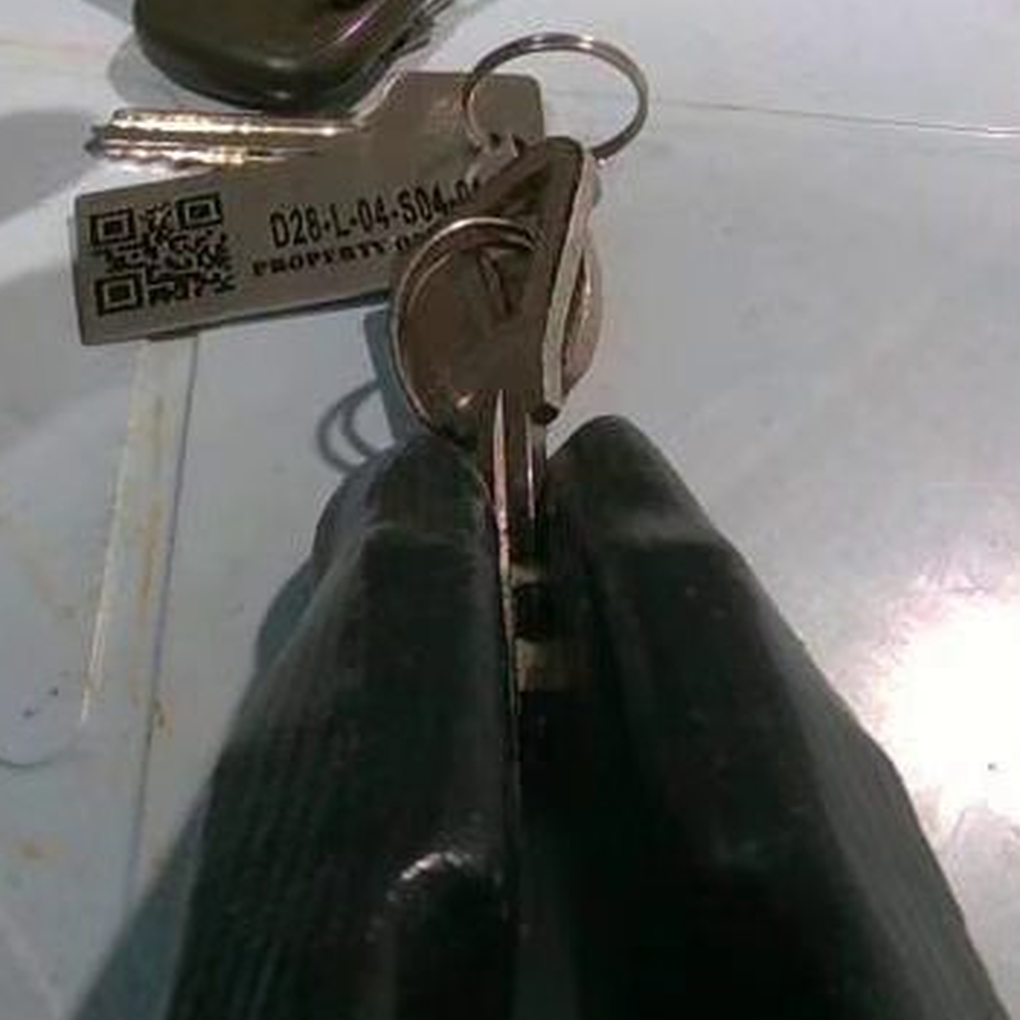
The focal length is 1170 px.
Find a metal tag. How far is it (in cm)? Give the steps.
Position in the image: (312, 231)
Edges: (75, 302), (475, 153)
Apparent size = √((475 - 75)² + (302 - 153)²) = 427 px
Actual size ≈ 4.5 cm
Depth = focal length × actual size / apparent size = 1170 × 4.5 / 427 = 12.3 cm
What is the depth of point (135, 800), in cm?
9.0
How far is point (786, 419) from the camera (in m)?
0.114
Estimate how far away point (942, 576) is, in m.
0.105
